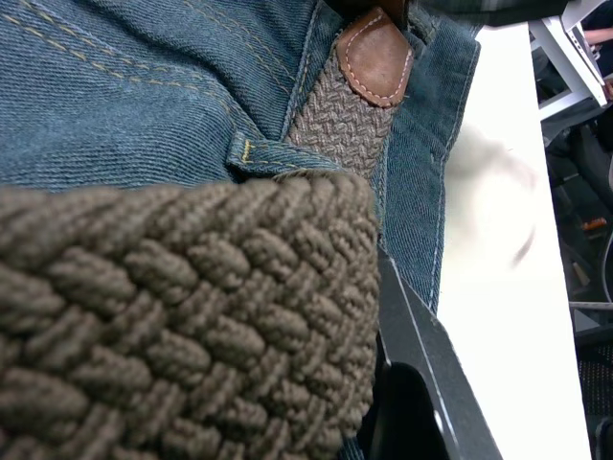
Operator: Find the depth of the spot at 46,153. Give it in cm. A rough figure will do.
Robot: 7 centimeters
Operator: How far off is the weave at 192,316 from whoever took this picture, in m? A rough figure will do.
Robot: 0.05 meters
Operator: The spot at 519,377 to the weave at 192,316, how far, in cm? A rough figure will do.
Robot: 18 centimeters
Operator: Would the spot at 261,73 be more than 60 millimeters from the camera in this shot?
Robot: Yes
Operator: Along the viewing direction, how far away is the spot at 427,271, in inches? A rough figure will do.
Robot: 5 inches
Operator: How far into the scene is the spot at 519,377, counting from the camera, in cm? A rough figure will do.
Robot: 17 centimeters
